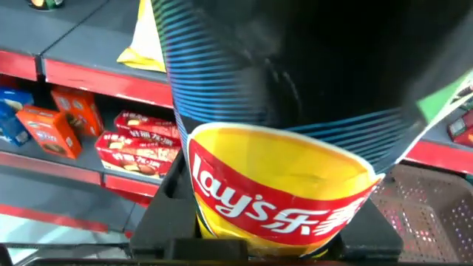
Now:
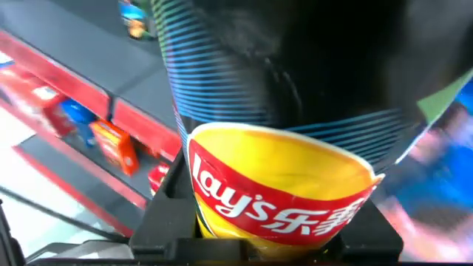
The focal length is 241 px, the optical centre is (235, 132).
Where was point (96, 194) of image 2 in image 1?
[41, 203]
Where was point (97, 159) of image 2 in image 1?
[34, 153]
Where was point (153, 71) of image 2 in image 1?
[70, 32]
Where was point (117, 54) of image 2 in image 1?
[27, 25]
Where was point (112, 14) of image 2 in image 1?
out of view
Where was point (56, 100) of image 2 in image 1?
out of view
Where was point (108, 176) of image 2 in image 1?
[52, 165]
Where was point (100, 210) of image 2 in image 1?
[51, 217]
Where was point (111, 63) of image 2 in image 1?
[23, 32]
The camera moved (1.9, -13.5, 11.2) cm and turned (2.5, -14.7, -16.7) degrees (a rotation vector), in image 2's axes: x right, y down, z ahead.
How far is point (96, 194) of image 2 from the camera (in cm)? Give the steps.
Same point in image 1: (41, 203)
Lens distortion: small
Without the rotation = (41, 203) rotated by (-2.5, 14.7, 16.7) degrees = (114, 160)
Shift in y = 160 − 194 = -34 px
Pixels from centre = 160 − 132 = 28 px
Depth = (focal length × move down − pixels from centre × move ahead) / shift = (241 × (-13.5) − 28 × 11.2) / (-34) = (-3253.5 − 313.6) / (-34) = -3567.1 / (-34) = 104.9 cm
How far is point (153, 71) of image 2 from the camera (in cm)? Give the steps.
Same point in image 1: (70, 32)
Lens distortion: small
Without the rotation = (70, 32) rotated by (-2.5, 14.7, 16.7) degrees = (178, 25)
Shift in y = 25 − 71 = -46 px
Pixels from centre = 25 − 132 = -107 px
Depth = (focal length × move down − pixels from centre × move ahead) / shift = (241 × (-13.5) − (-107) × 11.2) / (-46) = (-3253.5 − (-1198.4)) / (-46) = -2055.1 / (-46) = 44.7 cm
